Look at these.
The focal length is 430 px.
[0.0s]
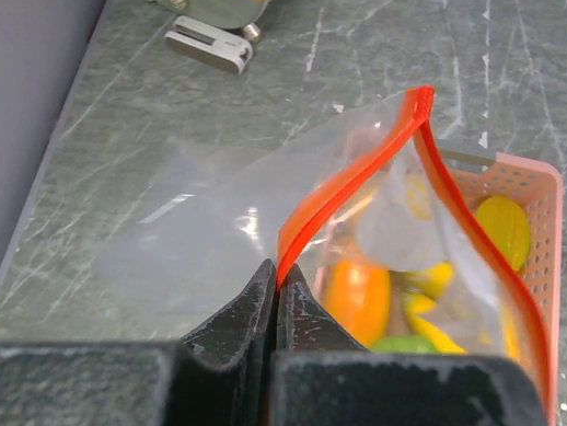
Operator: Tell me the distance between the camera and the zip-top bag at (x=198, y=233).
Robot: 0.471 m.
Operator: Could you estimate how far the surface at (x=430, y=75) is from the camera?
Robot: 0.534 m.
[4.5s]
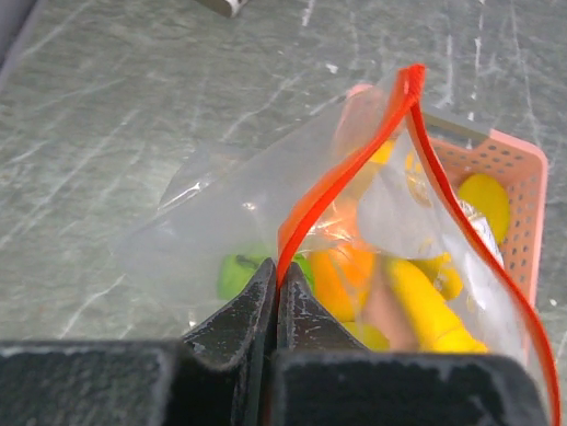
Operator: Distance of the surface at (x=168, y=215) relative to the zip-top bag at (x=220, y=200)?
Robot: 0.053 m.
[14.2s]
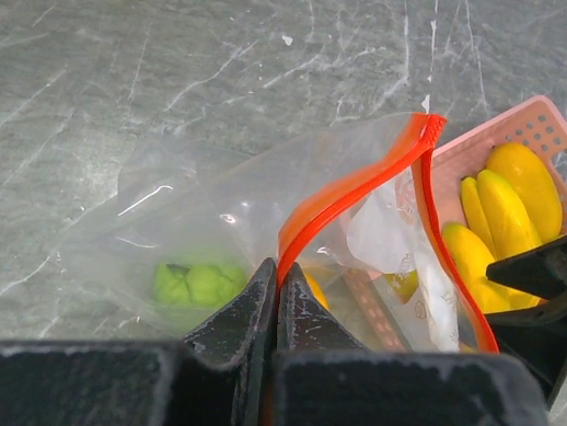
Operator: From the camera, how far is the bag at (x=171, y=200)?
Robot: 0.386 m.
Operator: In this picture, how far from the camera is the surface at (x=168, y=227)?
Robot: 0.378 m.
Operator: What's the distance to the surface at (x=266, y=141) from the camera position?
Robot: 0.430 m.
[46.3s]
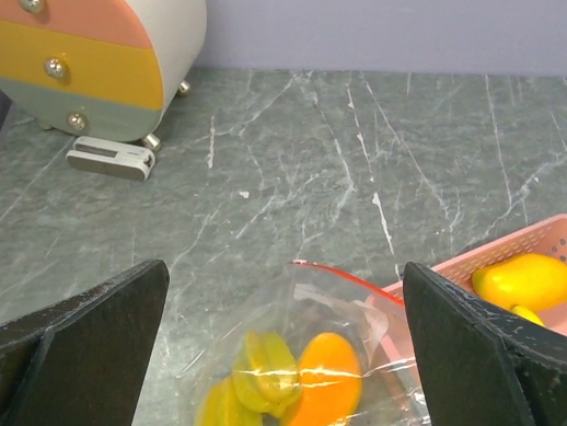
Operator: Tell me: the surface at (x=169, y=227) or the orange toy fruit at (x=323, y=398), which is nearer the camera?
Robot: The orange toy fruit at (x=323, y=398).
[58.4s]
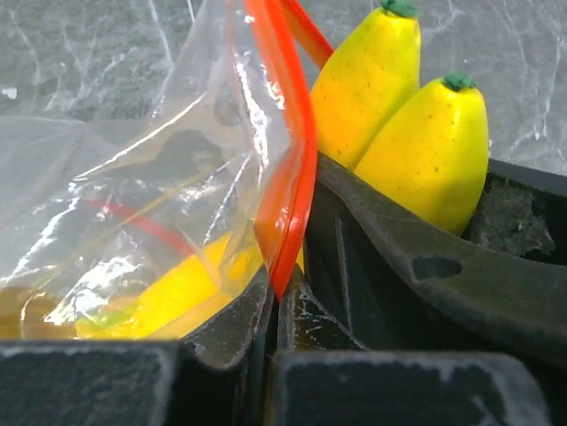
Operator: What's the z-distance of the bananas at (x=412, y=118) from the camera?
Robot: 0.107 m.
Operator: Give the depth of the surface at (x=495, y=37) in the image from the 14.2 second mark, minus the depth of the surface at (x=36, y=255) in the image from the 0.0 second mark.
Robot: 0.101 m.
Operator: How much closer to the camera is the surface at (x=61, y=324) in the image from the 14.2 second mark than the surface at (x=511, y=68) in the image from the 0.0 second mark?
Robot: 0.198 m.
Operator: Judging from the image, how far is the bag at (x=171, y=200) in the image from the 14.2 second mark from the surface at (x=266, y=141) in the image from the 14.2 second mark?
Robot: 0.111 m.
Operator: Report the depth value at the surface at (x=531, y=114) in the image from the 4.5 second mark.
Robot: 0.525 m.
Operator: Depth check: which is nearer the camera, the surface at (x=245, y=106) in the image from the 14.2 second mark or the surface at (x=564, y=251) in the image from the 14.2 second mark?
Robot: The surface at (x=564, y=251) in the image from the 14.2 second mark.
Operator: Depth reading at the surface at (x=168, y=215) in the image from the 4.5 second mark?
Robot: 0.424 m.
